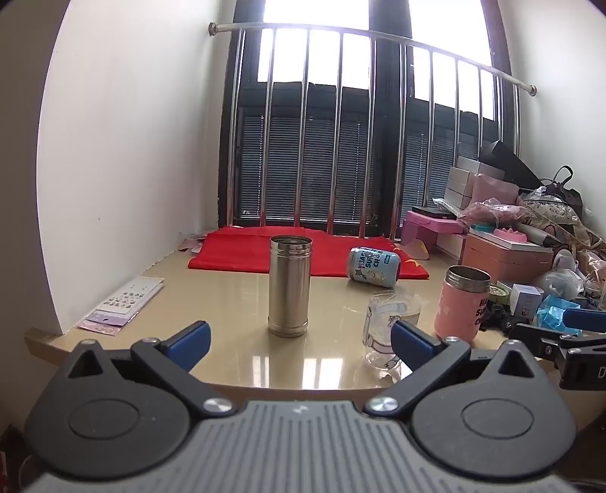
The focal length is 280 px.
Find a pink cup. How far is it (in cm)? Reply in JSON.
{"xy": [463, 303], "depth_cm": 38.3}
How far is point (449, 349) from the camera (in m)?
0.086
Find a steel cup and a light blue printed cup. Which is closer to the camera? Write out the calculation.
Steel cup: at (289, 291), depth ~ 41.0 cm
Light blue printed cup: at (373, 266), depth ~ 62.5 cm
Depths: 41.0 < 62.5
Closer: steel cup
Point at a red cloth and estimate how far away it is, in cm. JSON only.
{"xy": [249, 250], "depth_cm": 80.7}
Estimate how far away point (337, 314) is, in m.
0.516
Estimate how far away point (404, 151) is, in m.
1.037
